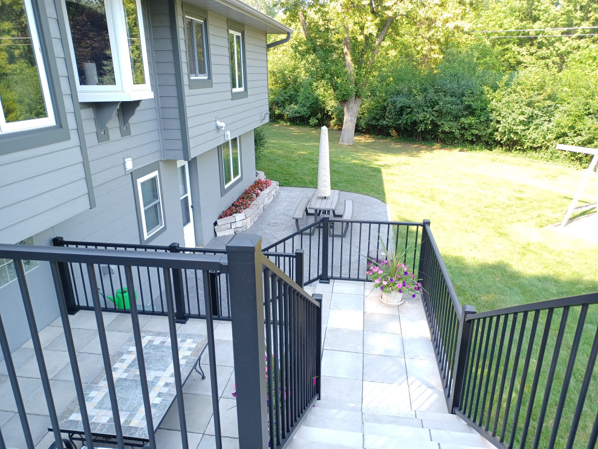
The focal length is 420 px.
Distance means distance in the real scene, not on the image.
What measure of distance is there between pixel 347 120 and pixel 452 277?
46.4 feet

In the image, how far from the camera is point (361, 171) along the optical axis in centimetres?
1503

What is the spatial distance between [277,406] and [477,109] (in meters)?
18.9

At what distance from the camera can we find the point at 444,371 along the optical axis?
4.20m

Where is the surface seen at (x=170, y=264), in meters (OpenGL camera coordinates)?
(-0.36, -0.11, -1.19)

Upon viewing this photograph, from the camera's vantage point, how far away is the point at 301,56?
63.2ft

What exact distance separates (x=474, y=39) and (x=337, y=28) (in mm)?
8727

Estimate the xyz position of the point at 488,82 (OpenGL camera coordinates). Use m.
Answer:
(8.27, 6.17, -18.46)

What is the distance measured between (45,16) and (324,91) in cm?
1850

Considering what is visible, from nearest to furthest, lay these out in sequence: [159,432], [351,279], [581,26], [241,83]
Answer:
[159,432]
[351,279]
[241,83]
[581,26]

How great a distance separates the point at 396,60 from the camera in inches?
879

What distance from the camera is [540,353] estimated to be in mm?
2212

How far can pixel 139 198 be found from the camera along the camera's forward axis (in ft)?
21.7

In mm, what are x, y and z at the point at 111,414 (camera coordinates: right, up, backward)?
(-1333, -1353, -3015)

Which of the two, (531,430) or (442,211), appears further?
(442,211)

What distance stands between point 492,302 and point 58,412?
5.74 m

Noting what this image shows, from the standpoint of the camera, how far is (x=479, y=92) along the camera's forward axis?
722 inches

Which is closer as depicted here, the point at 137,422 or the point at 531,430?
the point at 137,422

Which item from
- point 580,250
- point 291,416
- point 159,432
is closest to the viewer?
point 291,416

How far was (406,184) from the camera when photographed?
13.4 metres

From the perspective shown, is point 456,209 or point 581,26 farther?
point 581,26

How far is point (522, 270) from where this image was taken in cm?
761

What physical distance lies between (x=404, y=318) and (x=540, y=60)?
25.8 m
